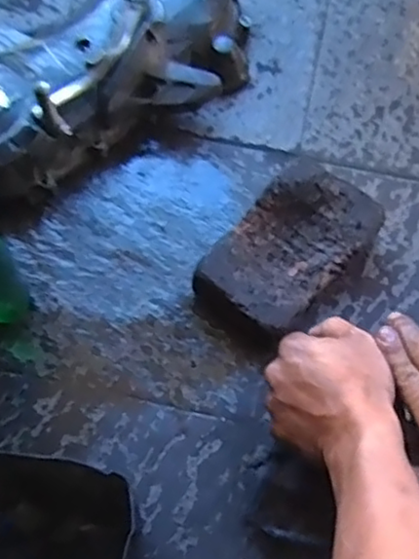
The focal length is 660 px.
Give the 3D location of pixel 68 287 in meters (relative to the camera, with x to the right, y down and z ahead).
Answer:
(-0.140, 0.009, 0.653)

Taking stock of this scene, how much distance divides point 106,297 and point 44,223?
0.346 feet

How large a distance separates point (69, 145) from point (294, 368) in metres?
0.346

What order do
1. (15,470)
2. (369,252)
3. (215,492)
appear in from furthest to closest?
(369,252)
(215,492)
(15,470)

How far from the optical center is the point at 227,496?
580 millimetres

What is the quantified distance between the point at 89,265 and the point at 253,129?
9.36 inches

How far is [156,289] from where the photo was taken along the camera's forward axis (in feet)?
2.154

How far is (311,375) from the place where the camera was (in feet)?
1.565

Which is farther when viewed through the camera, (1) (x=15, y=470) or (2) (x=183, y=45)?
(2) (x=183, y=45)

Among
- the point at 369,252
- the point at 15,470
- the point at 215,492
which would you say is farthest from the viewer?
the point at 369,252

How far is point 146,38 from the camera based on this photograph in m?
0.684

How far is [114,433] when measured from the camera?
0.597 meters

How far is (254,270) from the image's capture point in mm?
620

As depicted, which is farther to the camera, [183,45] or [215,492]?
[183,45]

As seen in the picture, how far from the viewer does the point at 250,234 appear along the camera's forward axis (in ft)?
2.111

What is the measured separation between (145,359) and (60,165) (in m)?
0.222

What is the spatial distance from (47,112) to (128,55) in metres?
0.116

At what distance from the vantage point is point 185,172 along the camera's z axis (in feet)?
2.330

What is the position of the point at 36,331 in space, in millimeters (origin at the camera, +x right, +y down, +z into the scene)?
(-167, 51, 632)

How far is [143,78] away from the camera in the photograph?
68.1 centimetres

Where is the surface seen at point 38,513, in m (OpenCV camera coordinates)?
(-0.145, 0.198, 0.545)

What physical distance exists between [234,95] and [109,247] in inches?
9.07
